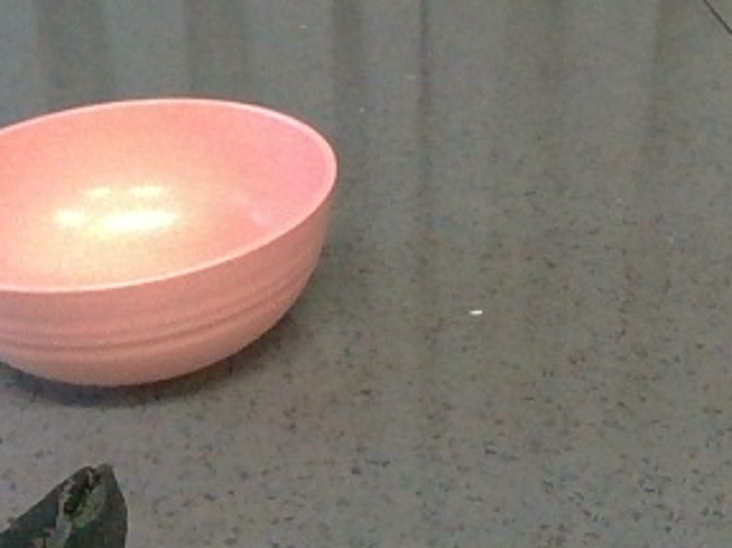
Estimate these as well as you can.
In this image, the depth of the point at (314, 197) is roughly 31.2 cm.
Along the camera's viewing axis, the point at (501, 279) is 37.6 cm out.
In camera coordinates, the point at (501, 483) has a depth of 28.2 cm.
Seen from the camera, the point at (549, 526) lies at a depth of 26.7 cm.
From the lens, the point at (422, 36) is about 62.0 cm away.
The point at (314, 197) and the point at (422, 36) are 33.5 cm apart.
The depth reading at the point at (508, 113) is 51.4 cm.
